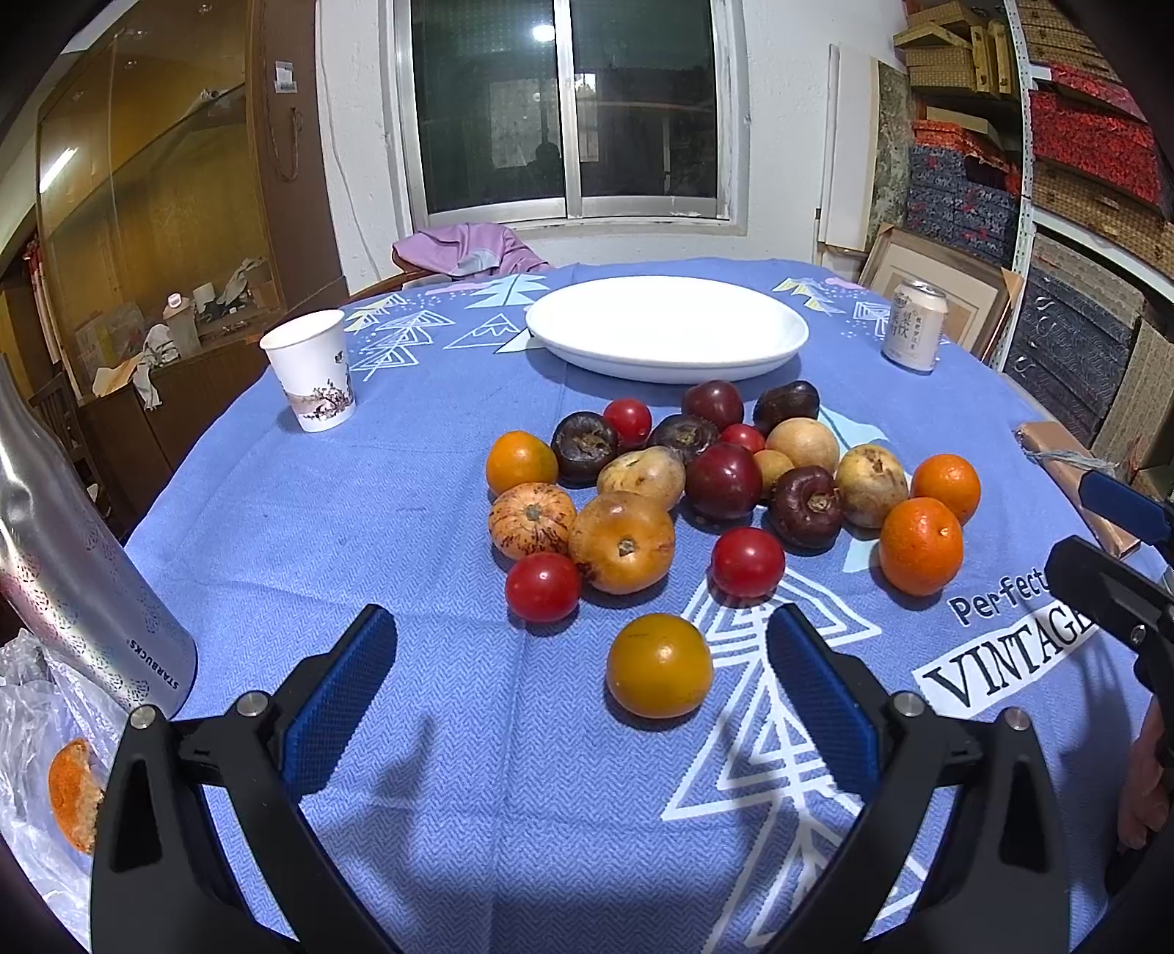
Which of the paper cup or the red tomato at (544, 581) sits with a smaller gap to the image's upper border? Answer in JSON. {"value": "the paper cup"}
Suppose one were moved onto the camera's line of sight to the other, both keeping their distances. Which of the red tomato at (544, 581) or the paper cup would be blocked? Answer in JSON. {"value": "the paper cup"}
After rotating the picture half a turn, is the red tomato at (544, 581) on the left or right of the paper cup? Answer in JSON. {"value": "left"}
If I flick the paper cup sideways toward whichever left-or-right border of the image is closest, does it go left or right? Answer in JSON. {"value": "left"}
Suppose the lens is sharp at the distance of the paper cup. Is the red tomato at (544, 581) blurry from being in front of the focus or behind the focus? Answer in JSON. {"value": "in front of the focus"}
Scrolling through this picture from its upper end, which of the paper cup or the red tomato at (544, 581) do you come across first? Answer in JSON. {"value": "the paper cup"}
